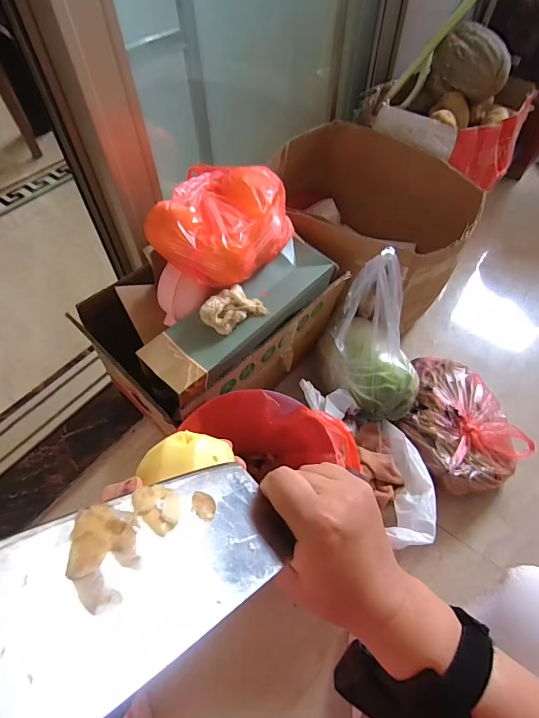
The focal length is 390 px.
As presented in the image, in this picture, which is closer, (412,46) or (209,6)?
(209,6)

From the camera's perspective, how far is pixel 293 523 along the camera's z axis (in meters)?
0.250

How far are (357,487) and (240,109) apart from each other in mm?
941

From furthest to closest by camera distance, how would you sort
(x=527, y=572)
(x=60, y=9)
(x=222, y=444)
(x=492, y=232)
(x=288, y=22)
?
(x=492, y=232)
(x=288, y=22)
(x=60, y=9)
(x=527, y=572)
(x=222, y=444)

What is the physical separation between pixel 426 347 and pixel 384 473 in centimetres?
47.2

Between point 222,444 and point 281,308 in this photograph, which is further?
point 281,308

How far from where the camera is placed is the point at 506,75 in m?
0.990

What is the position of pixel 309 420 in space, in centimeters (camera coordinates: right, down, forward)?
(6.1, 9.5, 60.0)

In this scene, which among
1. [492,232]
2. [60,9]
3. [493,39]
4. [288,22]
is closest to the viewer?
[60,9]

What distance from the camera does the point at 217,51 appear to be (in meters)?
0.781

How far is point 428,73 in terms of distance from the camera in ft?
3.751

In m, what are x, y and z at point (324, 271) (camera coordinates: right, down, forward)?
(0.094, -0.151, 0.671)

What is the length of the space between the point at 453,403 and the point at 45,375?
3.057ft

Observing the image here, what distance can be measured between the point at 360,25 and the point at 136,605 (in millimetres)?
1448

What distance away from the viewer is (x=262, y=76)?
2.999 ft

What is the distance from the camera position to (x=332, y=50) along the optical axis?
100.9cm

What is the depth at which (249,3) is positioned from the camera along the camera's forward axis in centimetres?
79.2

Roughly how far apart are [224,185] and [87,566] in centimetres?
63.1

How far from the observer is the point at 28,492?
2.553 ft

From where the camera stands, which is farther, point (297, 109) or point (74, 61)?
point (297, 109)

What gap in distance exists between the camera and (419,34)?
1150 millimetres

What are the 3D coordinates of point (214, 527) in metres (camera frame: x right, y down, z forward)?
(-0.034, 0.104, 0.240)

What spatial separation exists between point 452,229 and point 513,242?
0.546m
